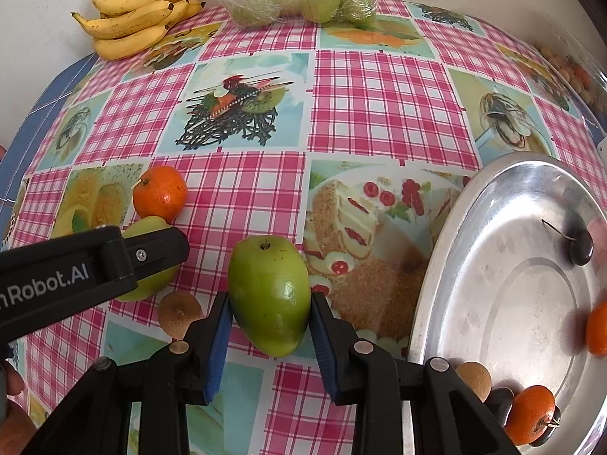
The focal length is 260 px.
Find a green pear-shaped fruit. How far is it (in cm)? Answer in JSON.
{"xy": [269, 292], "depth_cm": 10.1}
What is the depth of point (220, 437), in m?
0.11
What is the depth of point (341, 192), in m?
0.15
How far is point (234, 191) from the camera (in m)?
0.16
